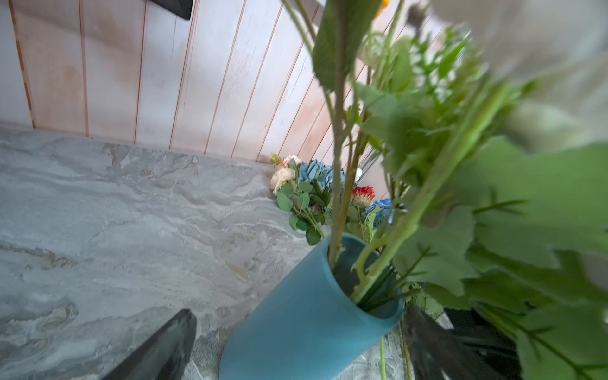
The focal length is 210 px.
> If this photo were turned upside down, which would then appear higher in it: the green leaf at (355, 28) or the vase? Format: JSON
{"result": "the vase"}
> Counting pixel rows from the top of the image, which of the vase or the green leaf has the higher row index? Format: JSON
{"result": "the vase"}
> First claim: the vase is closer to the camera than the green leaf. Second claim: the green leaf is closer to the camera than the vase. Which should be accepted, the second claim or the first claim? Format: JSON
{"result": "the second claim"}
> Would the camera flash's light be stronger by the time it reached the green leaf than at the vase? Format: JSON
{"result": "yes"}
